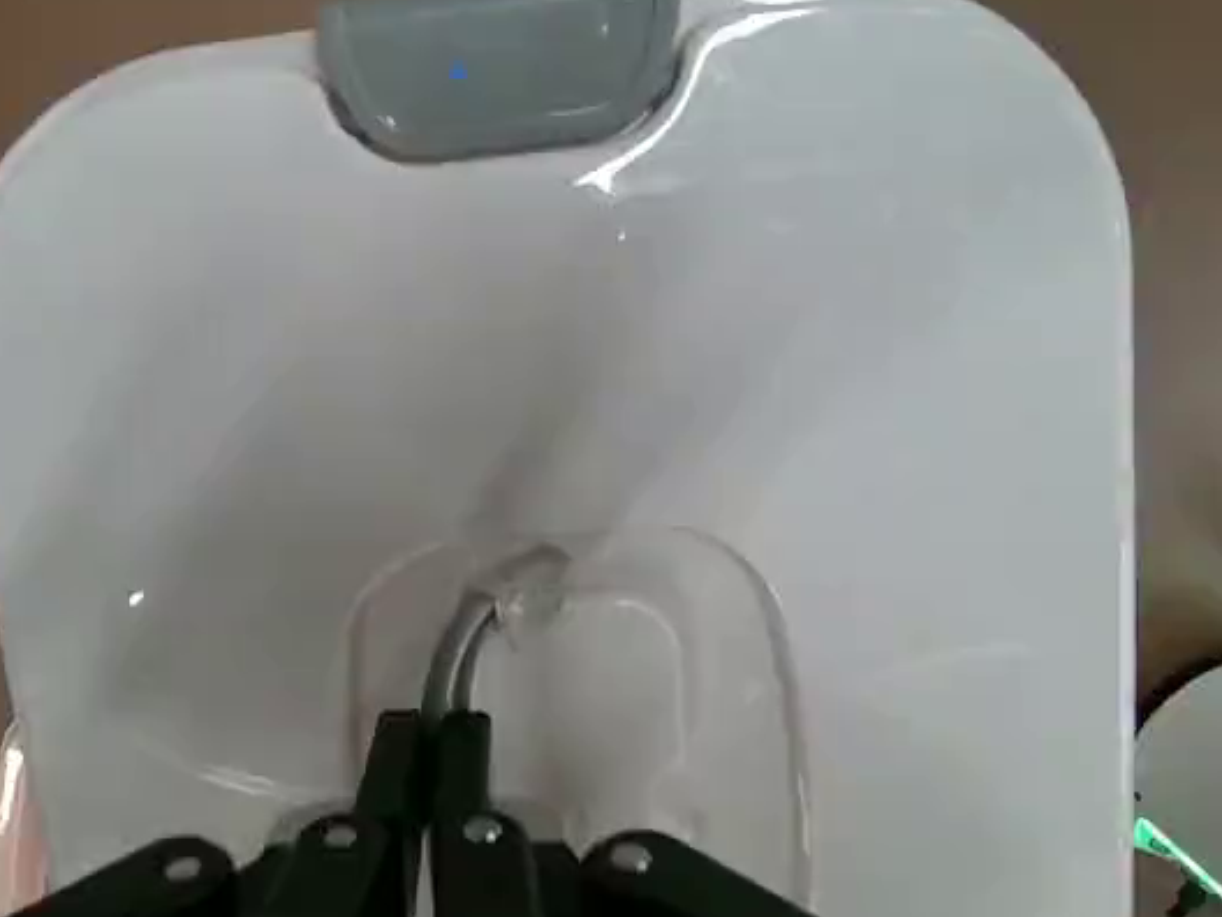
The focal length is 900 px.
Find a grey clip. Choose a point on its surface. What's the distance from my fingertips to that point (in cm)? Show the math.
Where the fingertips would meet: pixel (440, 748), depth: about 15.6 cm
Grey clip: pixel (540, 61), depth: about 15.4 cm
Ahead = object depth - fingertip depth = 15.4 - 15.6 = -0.2 cm
Right of the fingertips: about 1.7 cm
Down from the fingertips: about -11.9 cm
Distance = sqrt(ahead^2 + right^2 + down^2) = sqrt((-0.2)^2 + 1.7^2 + (-11.9)^2) = 12.0 cm
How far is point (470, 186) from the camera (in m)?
0.160
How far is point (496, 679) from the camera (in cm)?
17.7
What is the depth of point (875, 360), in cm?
17.3
